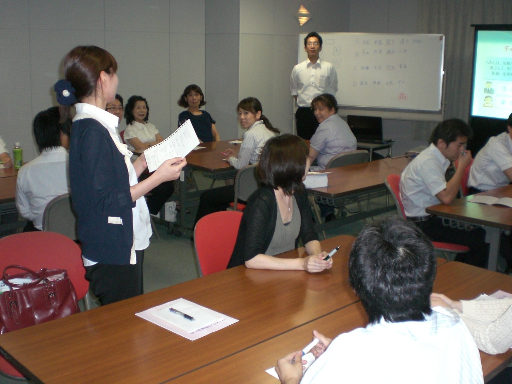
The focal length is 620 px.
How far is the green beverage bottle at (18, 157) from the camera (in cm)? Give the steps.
Opposite edges: (17, 142), (18, 169)
True span ≈ 21.2 cm
Span in the image = √((18 − 17)² + (169 − 142)²) = 27 px
Distance from the camera = focal length × true span / span in the image = 620 × 21.2 / 27 = 486.8 cm
